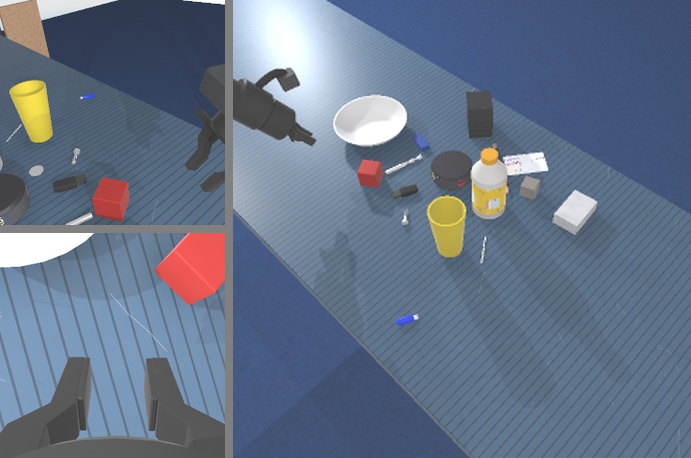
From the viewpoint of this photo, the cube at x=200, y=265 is 0.18 metres away.
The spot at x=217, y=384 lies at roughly 0.22 metres from the camera.
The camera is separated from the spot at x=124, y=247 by 0.21 metres.
